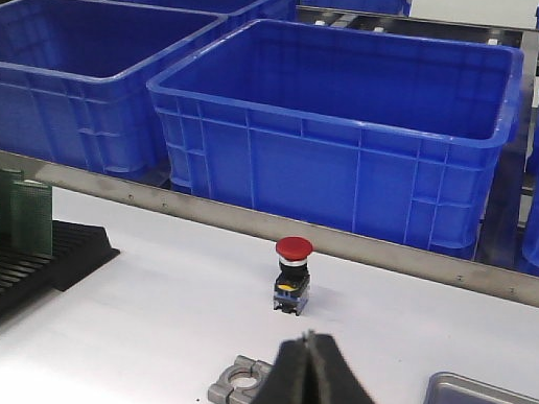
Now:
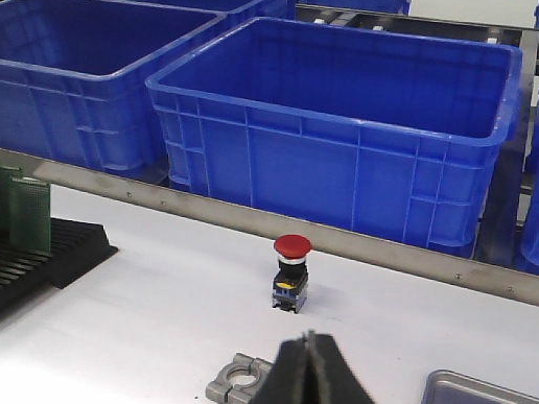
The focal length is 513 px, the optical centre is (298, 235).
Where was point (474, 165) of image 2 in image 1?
[475, 167]
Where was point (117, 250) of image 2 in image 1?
[119, 252]
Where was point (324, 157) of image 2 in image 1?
[325, 159]
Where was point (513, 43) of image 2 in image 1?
[514, 44]
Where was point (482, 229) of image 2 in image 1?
[483, 230]
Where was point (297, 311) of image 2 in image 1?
[298, 313]
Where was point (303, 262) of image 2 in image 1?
[304, 264]
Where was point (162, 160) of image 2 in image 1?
[163, 162]
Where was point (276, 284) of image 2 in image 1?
[277, 286]
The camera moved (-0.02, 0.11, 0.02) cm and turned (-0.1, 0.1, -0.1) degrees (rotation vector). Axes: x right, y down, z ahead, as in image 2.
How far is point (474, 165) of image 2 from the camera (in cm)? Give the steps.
Match in image 1: (475, 167)
Lens distortion: small
With the camera's turn undone = (475, 167) rotated by (0.1, -0.1, 0.1) degrees = (474, 166)
Disparity in y = 166 - 165 = 1 px, too small to triangulate
Estimated depth ~ 52.7 cm
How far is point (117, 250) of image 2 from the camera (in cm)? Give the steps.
Match in image 1: (119, 252)
Lens distortion: small
With the camera's turn undone = (119, 252) rotated by (0.1, -0.1, 0.1) degrees = (118, 251)
Disparity in x = 118 - 117 = 1 px, too small to triangulate
Estimated depth ~ 63.0 cm
